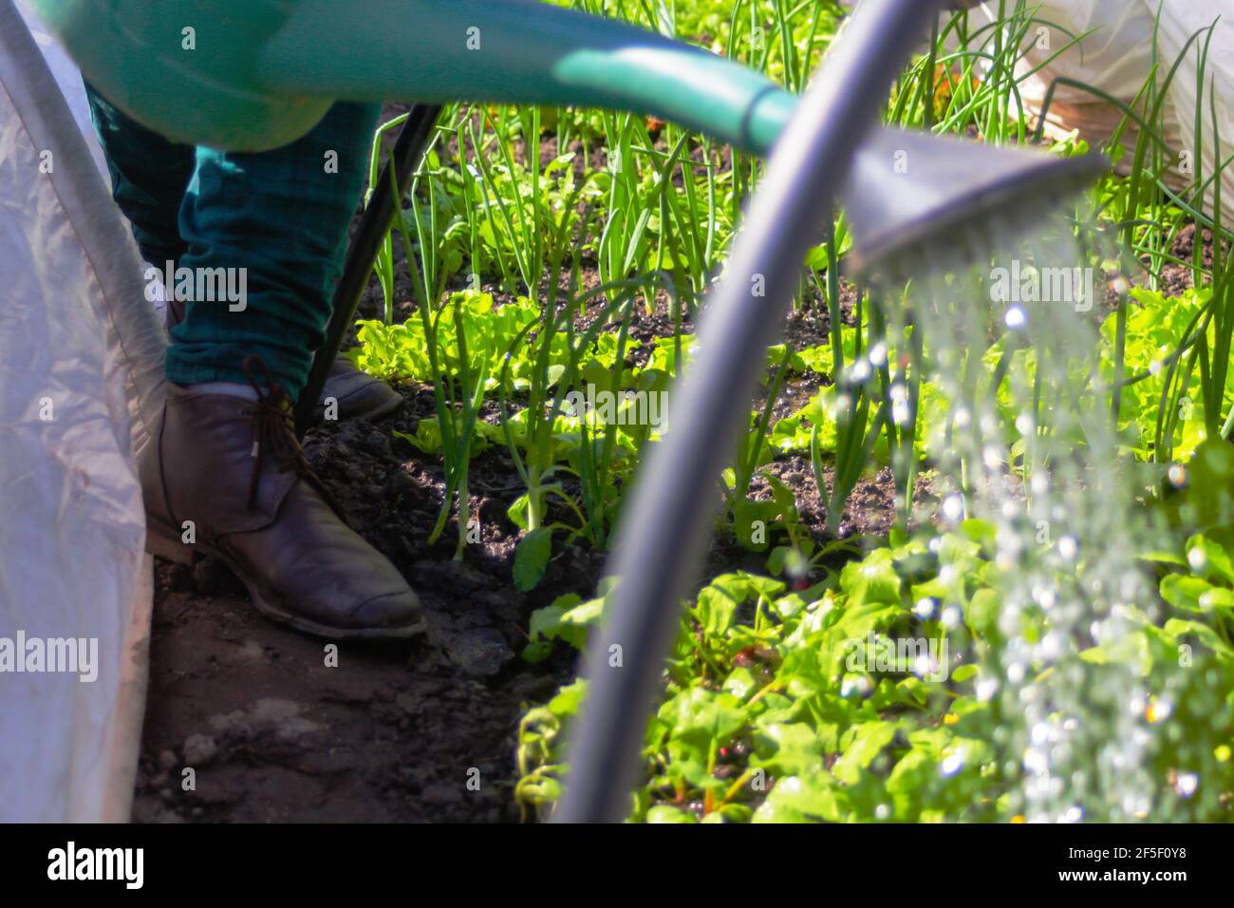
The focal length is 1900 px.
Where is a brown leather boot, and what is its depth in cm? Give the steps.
Pixel: (266, 518)
Opposite edges: (164, 419), (406, 636)
Size in pixels = √((406 − 164)² + (636 − 419)²) = 325 px
Real size ≈ 26.4 cm
Distance from the camera = focal length × real size / size in pixels = 1900 × 26.4 / 325 = 154.3 cm
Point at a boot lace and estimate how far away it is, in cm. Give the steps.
Pixel: (271, 427)
Opposite edges: (258, 356), (280, 472)
Size in pixels = √((280 − 258)² + (472 − 356)²) = 118 px
Real size ≈ 9.6 cm
Distance from the camera = focal length × real size / size in pixels = 1900 × 9.6 / 118 = 154.6 cm
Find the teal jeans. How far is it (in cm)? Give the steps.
Pixel: (242, 236)
Opposite edges: (89, 85), (296, 394)
Size in pixels = √((296 − 89)² + (394 − 85)²) = 372 px
Real size ≈ 29.6 cm
Distance from the camera = focal length × real size / size in pixels = 1900 × 29.6 / 372 = 151.2 cm
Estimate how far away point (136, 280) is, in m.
1.645
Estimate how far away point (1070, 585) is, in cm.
131.1
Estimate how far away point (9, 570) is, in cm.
136.6
